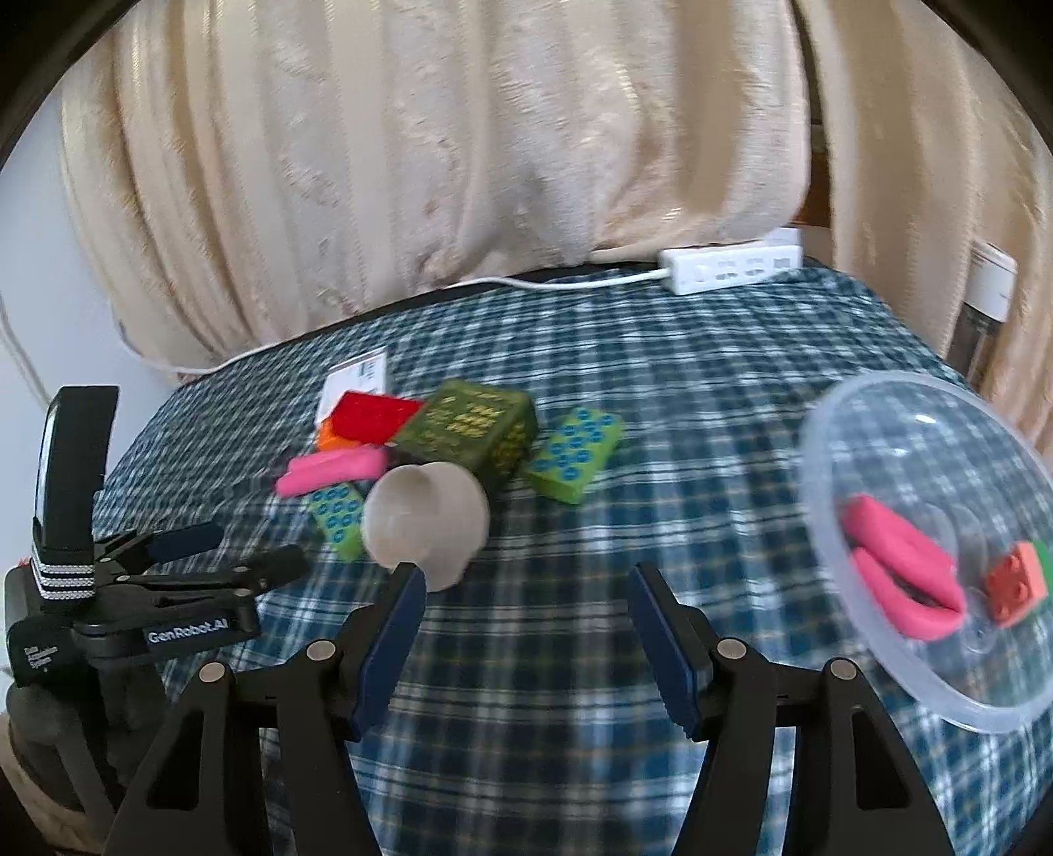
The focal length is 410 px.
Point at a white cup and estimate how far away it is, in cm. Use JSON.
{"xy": [426, 515], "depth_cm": 17.9}
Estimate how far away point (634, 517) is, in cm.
19.3
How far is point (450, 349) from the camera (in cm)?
37.3
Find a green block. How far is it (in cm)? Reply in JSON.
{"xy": [579, 447], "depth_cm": 21.7}
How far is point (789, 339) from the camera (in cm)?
28.0
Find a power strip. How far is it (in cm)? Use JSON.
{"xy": [696, 268], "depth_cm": 35.5}
